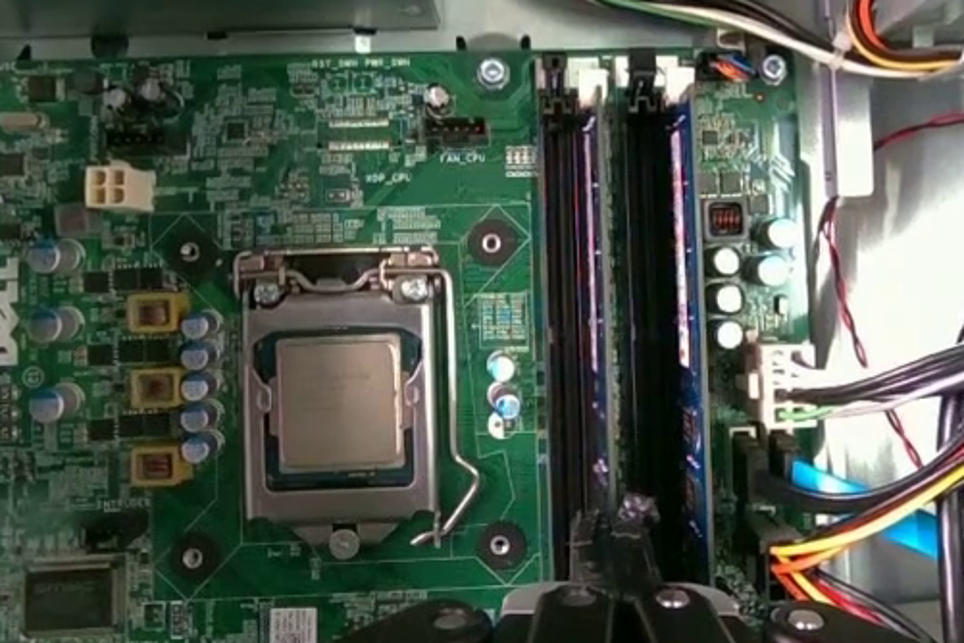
1. How wide does the processor socket at (x=337, y=407) measure?
31 mm
2. What is the direct line distance between the processor socket at (x=337, y=407) and the motherboard at (x=333, y=160)?
61 mm
